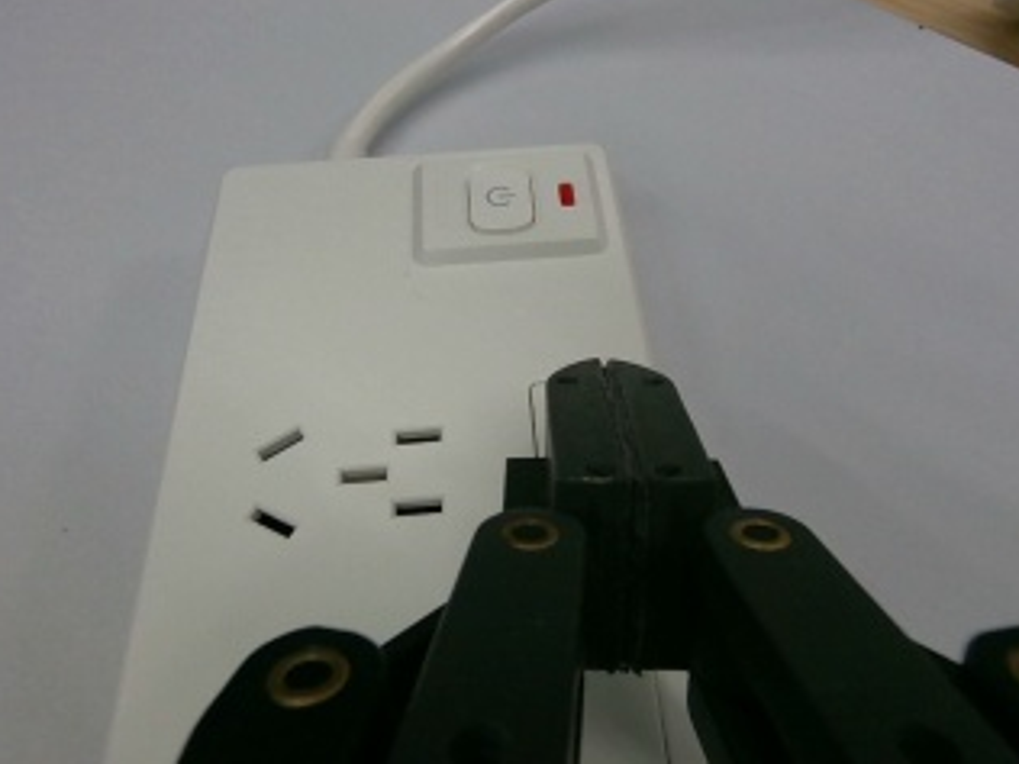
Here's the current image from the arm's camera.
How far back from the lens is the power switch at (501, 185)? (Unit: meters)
0.145
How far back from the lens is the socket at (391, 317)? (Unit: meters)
0.131
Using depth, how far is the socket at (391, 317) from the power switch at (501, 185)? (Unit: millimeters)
37
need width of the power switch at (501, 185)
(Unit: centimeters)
1.3
